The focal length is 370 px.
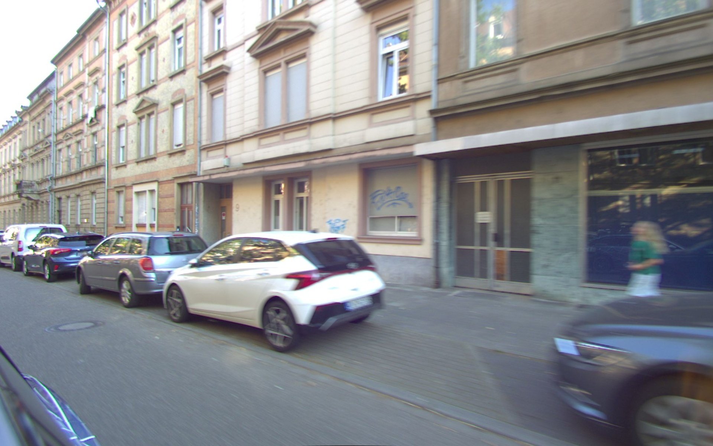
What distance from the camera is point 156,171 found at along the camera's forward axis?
1857cm

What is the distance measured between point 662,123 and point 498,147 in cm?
259

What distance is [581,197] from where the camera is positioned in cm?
699

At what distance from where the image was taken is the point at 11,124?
4458 cm

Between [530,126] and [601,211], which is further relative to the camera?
[601,211]

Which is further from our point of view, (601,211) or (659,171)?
(659,171)

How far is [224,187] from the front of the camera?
650 inches

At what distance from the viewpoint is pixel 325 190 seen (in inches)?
448

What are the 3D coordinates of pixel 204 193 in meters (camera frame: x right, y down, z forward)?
(-6.22, -1.16, 15.70)

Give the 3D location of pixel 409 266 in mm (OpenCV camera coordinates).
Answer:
(1453, 1073, 9180)

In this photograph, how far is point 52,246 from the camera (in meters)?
11.1

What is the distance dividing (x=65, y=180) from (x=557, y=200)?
33502 millimetres

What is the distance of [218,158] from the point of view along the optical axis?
48.9ft

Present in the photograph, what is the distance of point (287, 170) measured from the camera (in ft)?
38.8

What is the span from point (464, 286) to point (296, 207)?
248 inches

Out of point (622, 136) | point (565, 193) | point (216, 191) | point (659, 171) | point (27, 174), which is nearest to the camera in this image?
point (622, 136)

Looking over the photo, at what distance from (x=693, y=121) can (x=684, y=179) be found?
5529 mm

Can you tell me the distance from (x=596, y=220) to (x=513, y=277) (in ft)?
6.37

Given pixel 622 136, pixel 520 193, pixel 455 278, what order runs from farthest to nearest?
pixel 455 278 → pixel 520 193 → pixel 622 136

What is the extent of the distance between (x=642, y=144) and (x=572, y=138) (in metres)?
1.09

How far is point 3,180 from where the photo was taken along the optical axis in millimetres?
44731

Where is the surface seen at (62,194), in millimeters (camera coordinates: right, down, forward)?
(-22278, -2017, 28668)
